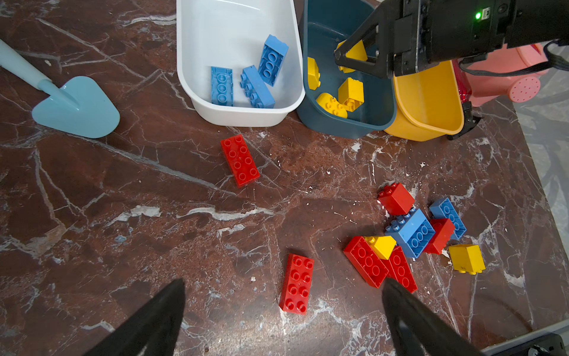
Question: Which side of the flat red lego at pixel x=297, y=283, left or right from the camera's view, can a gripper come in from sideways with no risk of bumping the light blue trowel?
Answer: right

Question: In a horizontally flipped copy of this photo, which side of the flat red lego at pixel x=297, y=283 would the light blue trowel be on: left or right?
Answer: right

